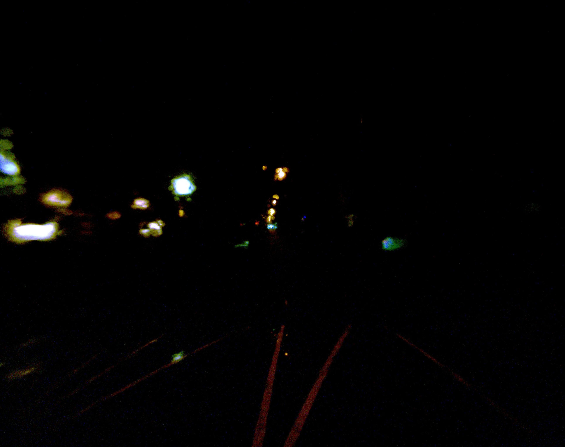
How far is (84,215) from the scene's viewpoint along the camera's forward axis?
8.17m

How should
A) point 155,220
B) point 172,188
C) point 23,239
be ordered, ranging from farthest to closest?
1. point 172,188
2. point 155,220
3. point 23,239

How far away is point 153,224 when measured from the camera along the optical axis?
9.50 meters

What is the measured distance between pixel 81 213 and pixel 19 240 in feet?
6.10

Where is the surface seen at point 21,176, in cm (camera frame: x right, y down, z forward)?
(-889, -168, 672)

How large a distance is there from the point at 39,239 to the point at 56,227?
1.91 ft

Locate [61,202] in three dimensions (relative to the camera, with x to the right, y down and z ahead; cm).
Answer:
(-821, -87, 733)

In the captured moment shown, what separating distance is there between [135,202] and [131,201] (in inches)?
8.6

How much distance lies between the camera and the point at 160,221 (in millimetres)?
9713

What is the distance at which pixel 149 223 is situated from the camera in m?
9.38

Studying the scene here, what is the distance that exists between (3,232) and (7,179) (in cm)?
174

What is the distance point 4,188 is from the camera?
21.3 feet

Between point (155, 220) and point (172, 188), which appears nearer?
point (155, 220)

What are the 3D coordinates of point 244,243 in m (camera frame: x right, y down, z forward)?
(-2.59, 1.15, 13.23)

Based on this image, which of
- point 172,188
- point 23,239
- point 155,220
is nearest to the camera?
point 23,239

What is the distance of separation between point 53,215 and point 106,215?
1551mm

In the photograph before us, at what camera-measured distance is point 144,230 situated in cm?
768

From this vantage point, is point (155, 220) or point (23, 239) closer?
point (23, 239)

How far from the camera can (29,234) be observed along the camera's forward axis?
6776mm

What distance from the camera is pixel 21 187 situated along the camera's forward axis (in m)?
6.71

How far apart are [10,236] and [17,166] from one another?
7.68 feet

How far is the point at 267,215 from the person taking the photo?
5794 cm
